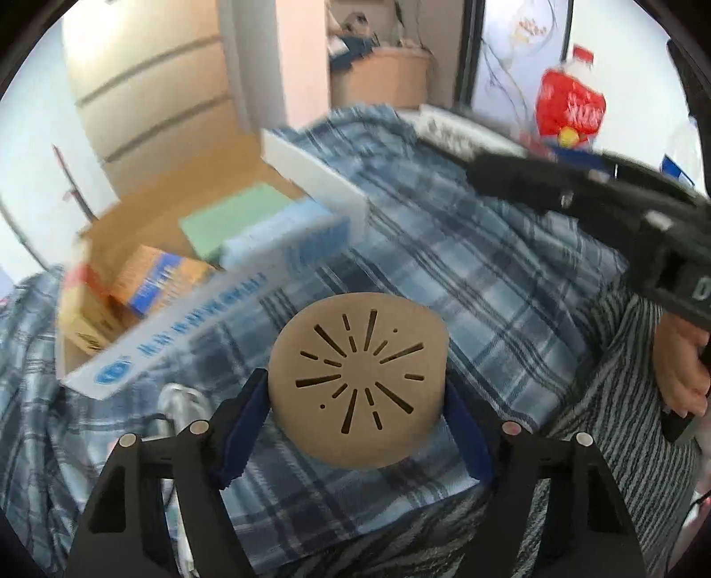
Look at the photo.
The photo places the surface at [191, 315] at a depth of 137 mm.
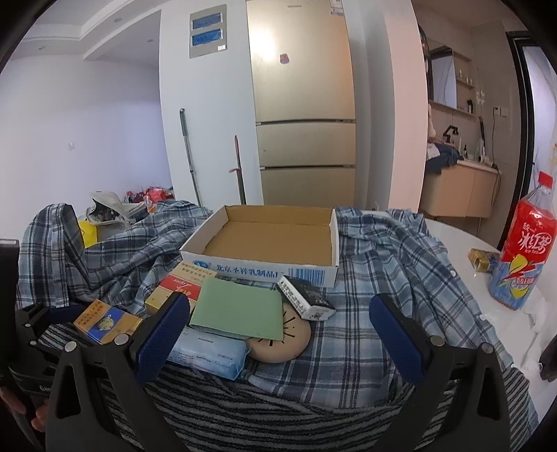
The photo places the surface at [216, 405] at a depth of 131 mm.
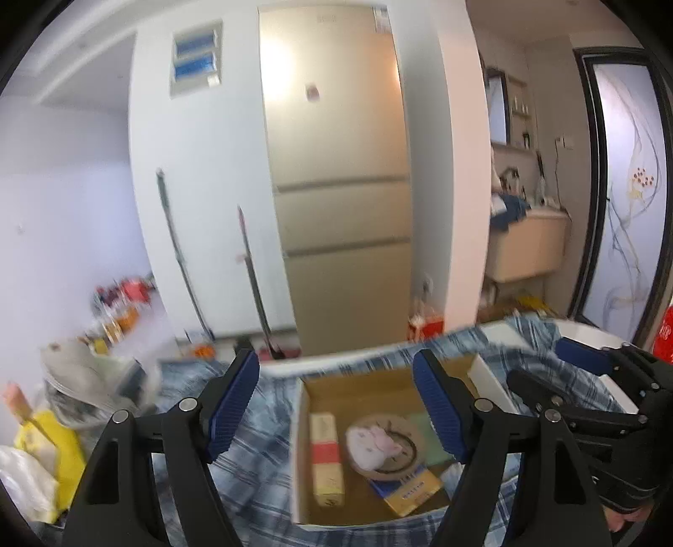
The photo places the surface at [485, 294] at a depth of 1787 mm.
